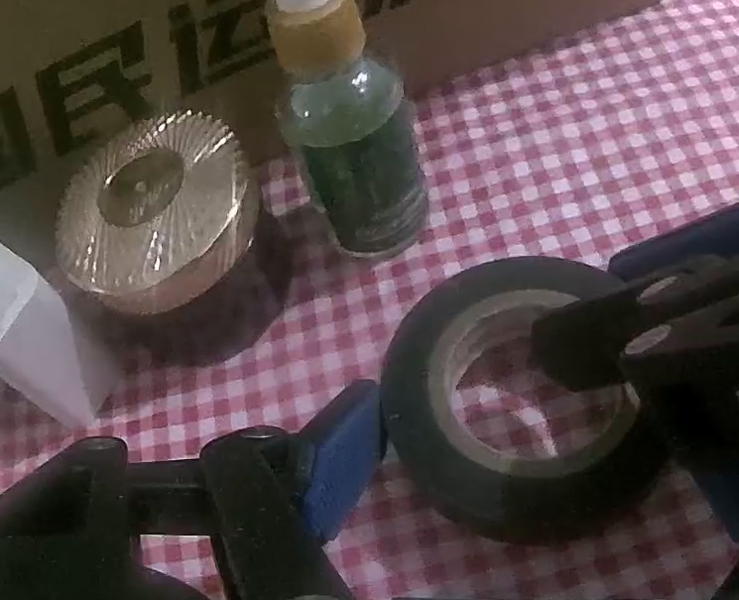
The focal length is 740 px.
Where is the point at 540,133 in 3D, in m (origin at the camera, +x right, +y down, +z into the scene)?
(0.052, -0.051, 0.220)

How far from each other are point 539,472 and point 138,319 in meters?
0.104

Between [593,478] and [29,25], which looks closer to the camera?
[593,478]

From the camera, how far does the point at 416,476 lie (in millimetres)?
149

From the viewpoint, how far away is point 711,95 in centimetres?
21.5

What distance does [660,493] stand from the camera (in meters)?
0.159

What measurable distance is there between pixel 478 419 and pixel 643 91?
121 mm

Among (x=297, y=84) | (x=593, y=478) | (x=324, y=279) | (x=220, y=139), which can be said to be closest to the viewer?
(x=593, y=478)

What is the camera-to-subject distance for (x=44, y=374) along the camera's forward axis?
0.183 m

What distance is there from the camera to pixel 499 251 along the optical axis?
0.203 metres

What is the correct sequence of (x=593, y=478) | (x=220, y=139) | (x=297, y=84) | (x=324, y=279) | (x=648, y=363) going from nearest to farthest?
(x=648, y=363) < (x=593, y=478) < (x=297, y=84) < (x=220, y=139) < (x=324, y=279)

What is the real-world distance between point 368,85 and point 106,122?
83 millimetres

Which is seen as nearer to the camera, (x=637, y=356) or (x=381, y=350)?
(x=637, y=356)

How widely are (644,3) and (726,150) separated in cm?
7.1

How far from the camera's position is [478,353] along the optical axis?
0.173 m

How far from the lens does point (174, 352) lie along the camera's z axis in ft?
0.664

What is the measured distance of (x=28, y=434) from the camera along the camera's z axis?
207mm

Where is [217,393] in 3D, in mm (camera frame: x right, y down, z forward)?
(-42, 26, 201)

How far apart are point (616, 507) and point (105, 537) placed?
10.0 centimetres

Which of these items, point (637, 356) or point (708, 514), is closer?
point (637, 356)

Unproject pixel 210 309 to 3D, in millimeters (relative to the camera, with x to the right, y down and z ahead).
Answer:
(-41, 3, 189)

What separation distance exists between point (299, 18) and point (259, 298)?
3.08 inches

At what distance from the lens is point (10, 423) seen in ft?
0.690
